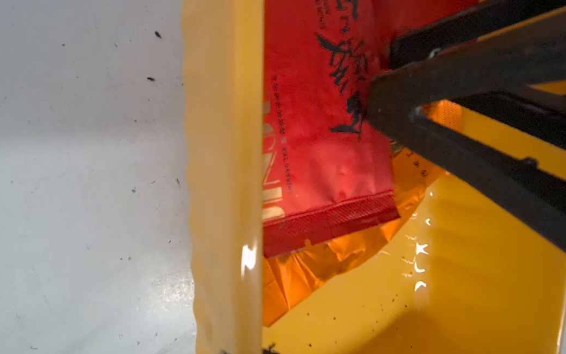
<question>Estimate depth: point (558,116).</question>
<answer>11.0 cm</answer>
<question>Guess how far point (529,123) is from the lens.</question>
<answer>11.7 cm</answer>
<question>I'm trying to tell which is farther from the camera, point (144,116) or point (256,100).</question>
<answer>point (144,116)</answer>
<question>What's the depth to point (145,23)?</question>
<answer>17.3 cm</answer>
